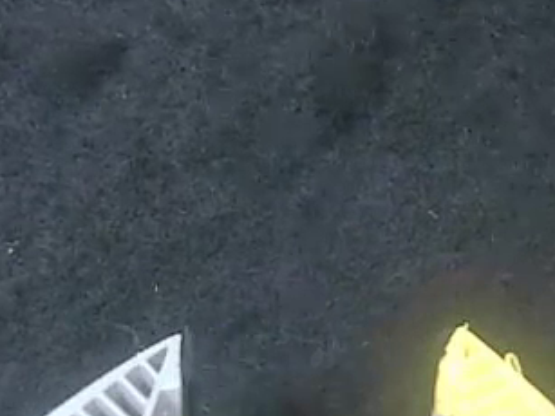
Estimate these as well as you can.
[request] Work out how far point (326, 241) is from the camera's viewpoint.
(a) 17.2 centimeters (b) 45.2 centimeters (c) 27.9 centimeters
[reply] (a)
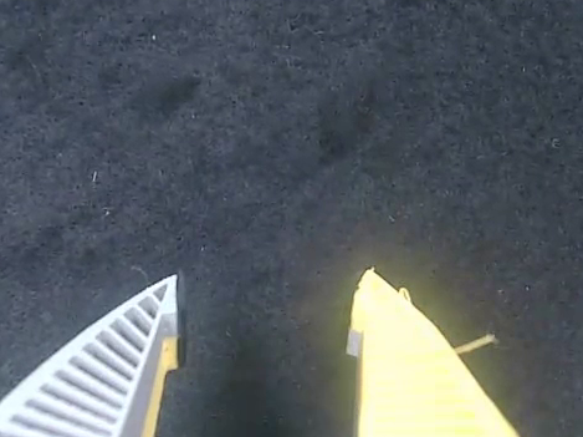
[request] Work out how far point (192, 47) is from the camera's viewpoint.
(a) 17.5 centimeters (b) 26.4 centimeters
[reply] (a)
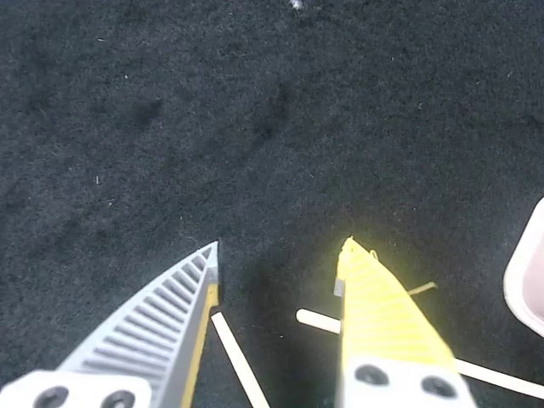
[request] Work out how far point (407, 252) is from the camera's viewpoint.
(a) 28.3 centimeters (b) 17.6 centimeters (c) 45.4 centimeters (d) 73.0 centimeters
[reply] (b)
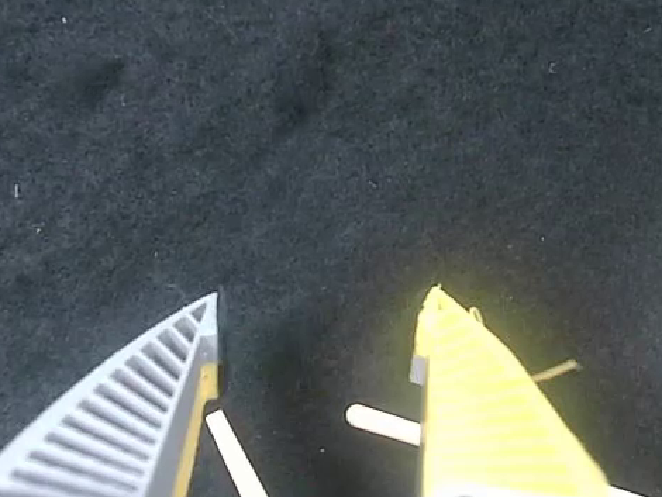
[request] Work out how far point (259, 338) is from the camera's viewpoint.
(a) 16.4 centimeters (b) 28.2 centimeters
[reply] (a)
